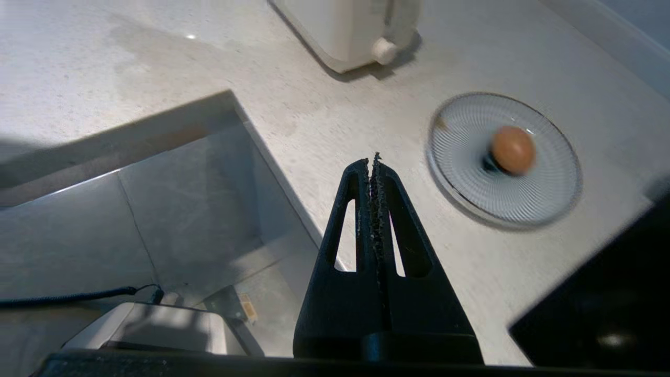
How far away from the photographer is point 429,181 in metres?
0.390

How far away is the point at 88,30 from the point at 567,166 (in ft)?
2.093

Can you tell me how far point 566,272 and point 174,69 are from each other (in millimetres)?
516

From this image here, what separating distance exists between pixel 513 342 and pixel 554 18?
1.881ft

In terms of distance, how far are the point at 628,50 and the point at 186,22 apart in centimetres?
68.7

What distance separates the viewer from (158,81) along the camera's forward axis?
41.6 centimetres

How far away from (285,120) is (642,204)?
1.473 ft

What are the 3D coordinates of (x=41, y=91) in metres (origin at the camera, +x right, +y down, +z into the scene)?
(-0.346, -0.115, 0.388)

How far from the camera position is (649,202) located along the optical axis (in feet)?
1.354

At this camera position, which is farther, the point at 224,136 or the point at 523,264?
the point at 224,136

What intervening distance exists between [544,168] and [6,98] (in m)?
0.629

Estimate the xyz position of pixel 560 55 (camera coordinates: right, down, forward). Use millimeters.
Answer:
(360, -218, 542)

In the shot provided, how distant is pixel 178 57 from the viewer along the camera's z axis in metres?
0.440

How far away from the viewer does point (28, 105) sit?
1.234 feet

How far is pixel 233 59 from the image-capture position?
17.72 inches

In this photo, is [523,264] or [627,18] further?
[627,18]

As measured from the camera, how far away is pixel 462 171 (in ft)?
1.292

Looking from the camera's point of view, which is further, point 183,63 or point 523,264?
point 183,63

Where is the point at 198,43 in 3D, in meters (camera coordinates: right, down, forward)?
(-0.191, -0.201, 0.459)

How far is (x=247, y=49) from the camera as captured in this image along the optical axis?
46.3 cm

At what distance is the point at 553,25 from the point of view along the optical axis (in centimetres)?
58.4
